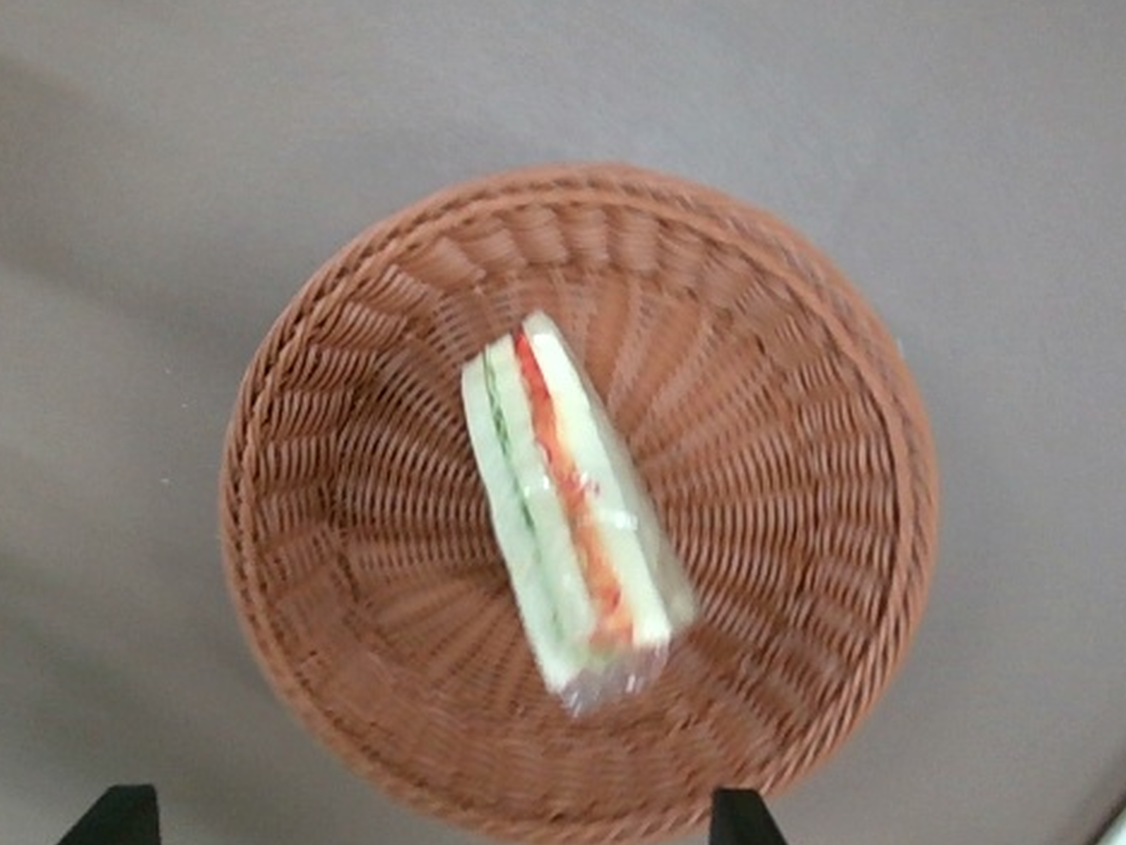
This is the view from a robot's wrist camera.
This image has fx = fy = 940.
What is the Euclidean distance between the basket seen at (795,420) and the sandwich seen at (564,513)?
13.2 cm
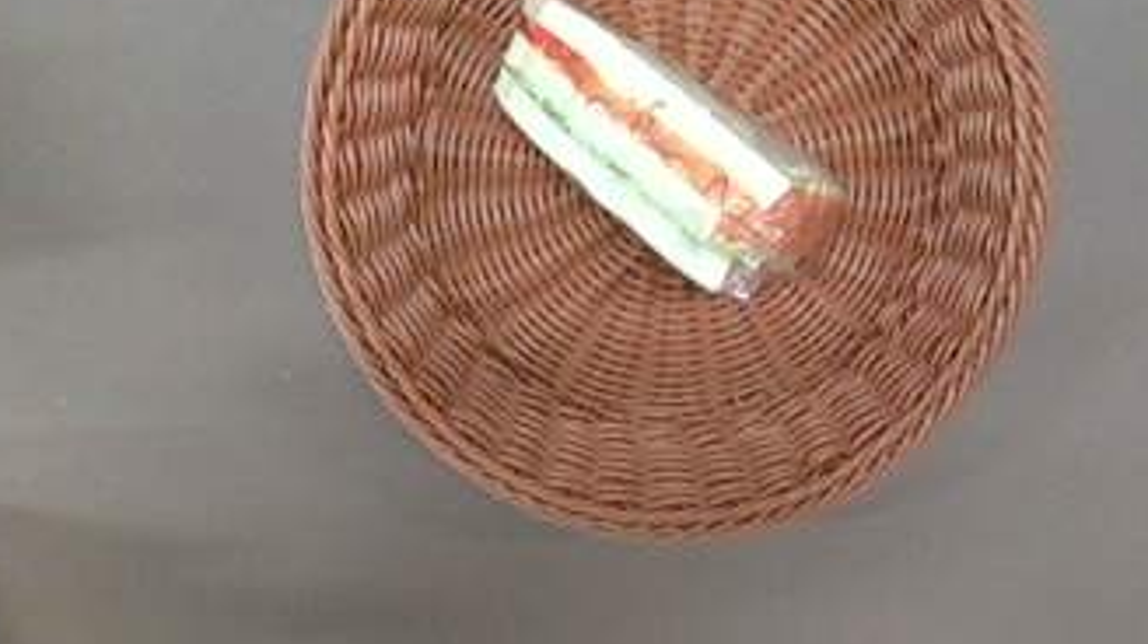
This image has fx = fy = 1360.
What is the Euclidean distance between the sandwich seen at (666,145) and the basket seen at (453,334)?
14.9 cm
